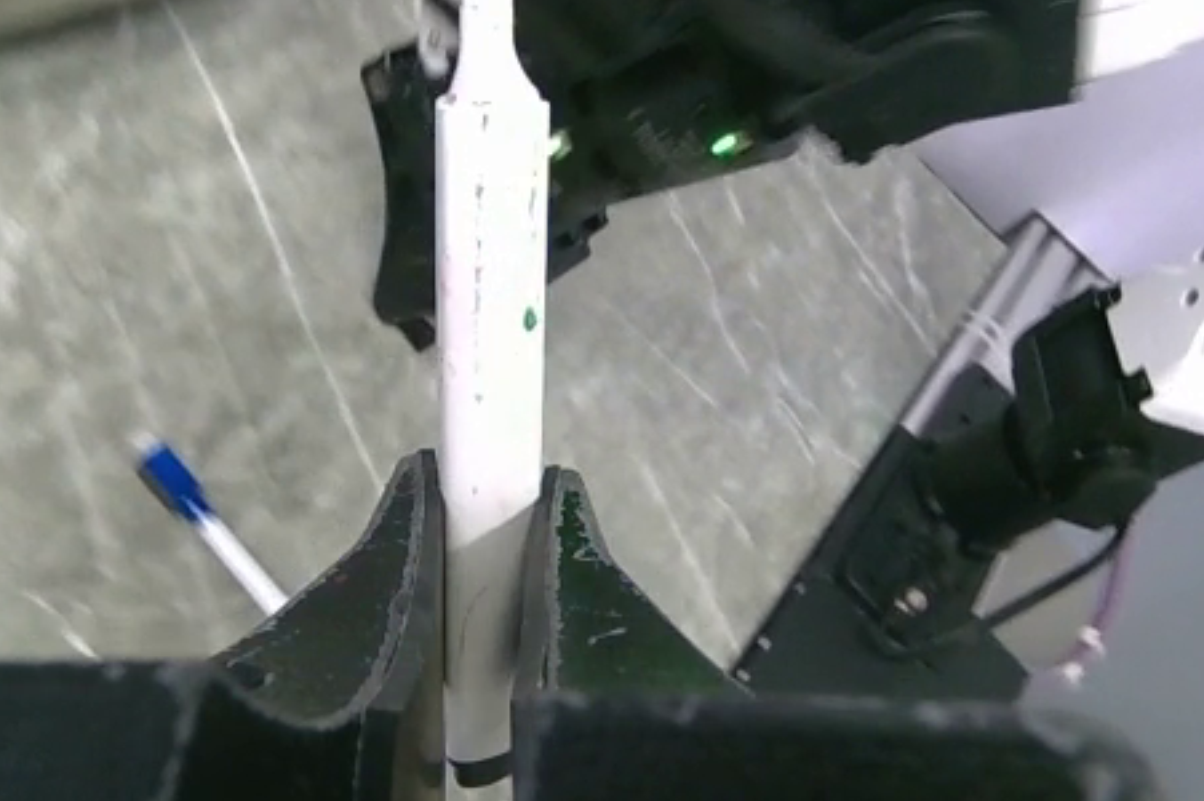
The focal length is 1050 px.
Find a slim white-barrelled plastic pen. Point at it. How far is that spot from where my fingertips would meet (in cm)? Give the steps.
Where the fingertips would meet: at (507, 489), depth ≈ 14.9 cm
Slim white-barrelled plastic pen: at (489, 385), depth ≈ 11.7 cm
Forward = object depth - fingertip depth = 11.7 - 14.9 = -3.2 cm
Right of the fingertips ≈ -0.1 cm
Down from the fingertips ≈ -1.5 cm
Distance = sqrt(forward^2 + right^2 + down^2) = sqrt((-3.2)^2 + (-0.1)^2 + (-1.5)^2) = 3.5 cm
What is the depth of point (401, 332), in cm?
46.1
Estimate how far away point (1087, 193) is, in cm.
72.5
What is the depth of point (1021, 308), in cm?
68.4
